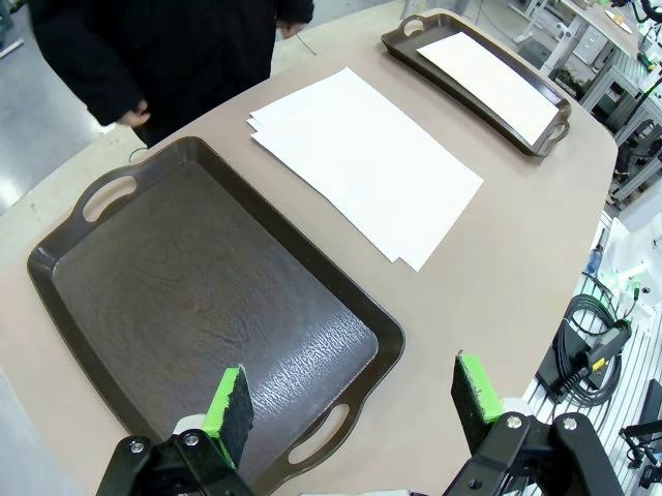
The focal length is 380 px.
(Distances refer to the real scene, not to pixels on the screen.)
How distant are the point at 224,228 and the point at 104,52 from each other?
350mm

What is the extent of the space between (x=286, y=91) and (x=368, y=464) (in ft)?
1.763

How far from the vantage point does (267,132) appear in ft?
1.681

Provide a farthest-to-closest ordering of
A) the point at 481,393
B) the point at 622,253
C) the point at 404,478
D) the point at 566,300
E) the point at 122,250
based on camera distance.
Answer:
the point at 622,253 → the point at 566,300 → the point at 122,250 → the point at 404,478 → the point at 481,393

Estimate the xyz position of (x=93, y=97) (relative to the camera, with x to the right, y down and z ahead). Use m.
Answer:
(-0.372, -0.245, 0.470)

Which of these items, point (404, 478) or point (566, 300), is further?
point (566, 300)

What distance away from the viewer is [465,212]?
20.49 inches

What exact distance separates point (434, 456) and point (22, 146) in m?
2.082

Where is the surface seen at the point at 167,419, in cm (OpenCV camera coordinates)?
(-16.7, 16.9, 33.2)

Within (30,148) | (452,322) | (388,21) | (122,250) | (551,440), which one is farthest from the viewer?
(388,21)

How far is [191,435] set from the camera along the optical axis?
0.089m

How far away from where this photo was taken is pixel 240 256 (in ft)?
1.387

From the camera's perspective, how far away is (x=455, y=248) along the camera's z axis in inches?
19.29

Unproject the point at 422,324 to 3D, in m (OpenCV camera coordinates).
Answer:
(0.110, 0.086, 0.435)

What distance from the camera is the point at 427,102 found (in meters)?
0.610

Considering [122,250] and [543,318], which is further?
[543,318]

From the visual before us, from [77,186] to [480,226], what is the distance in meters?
1.617

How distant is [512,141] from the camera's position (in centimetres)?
60.1

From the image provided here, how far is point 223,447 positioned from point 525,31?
11.618ft

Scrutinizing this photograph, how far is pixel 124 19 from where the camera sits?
433mm

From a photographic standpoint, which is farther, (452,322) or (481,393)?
(452,322)

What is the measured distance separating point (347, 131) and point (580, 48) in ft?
11.448

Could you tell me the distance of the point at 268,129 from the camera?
0.515m
